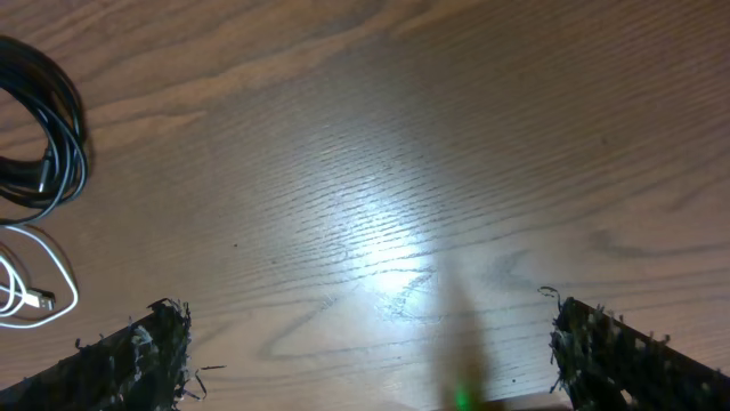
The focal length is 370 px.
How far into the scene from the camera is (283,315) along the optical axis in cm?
33.8

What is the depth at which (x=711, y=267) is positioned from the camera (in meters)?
0.280

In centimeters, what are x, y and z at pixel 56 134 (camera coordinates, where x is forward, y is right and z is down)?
(26.6, -22.1, -5.1)

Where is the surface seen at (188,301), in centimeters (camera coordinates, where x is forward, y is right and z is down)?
(34.0, -16.0, 9.0)

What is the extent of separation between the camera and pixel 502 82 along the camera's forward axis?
23.7 centimetres

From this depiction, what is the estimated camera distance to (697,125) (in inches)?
9.33

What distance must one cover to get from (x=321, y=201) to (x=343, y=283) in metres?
0.078

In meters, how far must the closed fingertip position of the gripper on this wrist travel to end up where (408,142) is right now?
0.184

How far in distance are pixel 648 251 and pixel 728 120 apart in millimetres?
101

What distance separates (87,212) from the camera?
307 mm

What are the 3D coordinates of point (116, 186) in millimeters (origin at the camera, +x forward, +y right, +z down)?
(293, -196, -14)

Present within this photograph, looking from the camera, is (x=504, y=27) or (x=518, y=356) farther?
(x=518, y=356)

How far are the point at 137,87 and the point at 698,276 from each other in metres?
0.442

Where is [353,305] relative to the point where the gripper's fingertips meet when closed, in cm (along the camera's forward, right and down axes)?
(23.1, -0.7, 5.4)

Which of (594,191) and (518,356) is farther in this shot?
(518,356)

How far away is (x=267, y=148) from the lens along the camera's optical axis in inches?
10.60

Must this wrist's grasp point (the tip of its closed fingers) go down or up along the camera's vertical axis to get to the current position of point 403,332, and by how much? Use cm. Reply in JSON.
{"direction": "down", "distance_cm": 8.2}

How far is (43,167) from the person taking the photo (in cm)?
28.1

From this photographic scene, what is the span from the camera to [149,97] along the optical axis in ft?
0.853

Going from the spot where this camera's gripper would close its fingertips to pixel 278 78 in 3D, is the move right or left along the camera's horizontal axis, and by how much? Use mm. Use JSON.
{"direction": "left", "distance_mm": 55}

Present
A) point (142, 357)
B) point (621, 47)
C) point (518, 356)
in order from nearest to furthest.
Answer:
1. point (142, 357)
2. point (621, 47)
3. point (518, 356)

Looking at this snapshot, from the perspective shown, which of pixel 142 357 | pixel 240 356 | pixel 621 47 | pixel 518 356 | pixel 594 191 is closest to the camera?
pixel 142 357

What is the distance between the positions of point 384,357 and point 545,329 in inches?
5.75

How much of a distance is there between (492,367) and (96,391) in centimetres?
34.7

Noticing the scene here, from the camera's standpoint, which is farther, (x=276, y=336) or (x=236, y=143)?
(x=276, y=336)

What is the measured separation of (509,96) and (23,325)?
497 mm

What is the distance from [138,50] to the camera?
0.810 feet
